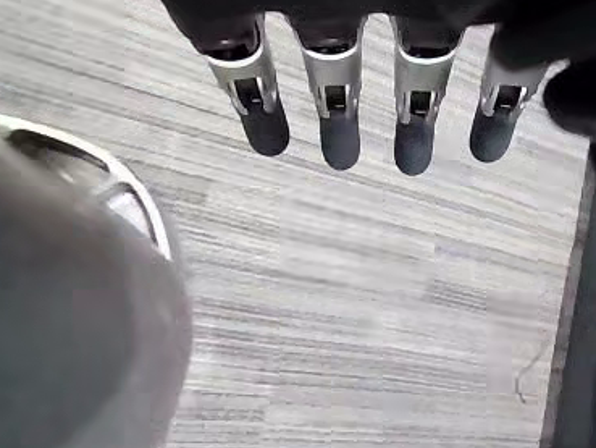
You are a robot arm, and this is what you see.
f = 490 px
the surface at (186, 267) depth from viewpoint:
59.9 cm
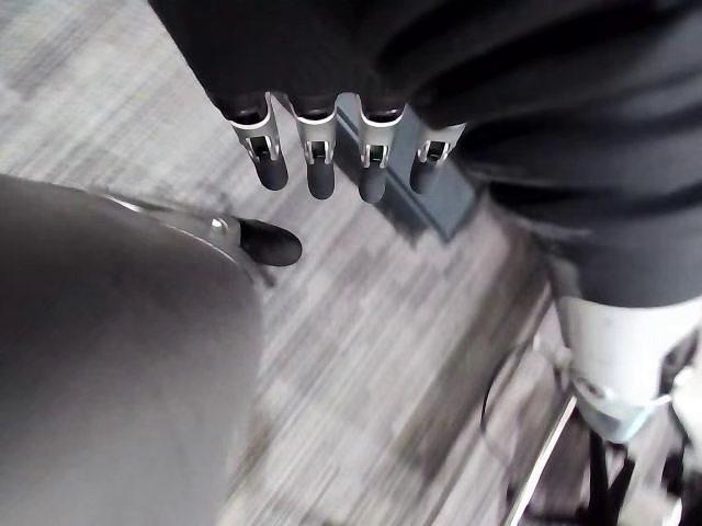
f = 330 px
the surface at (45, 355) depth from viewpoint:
11.9 cm
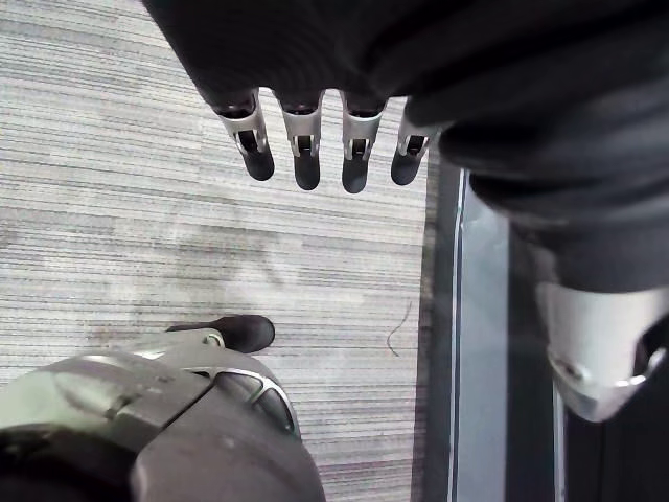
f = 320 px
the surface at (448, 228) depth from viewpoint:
59.1 cm
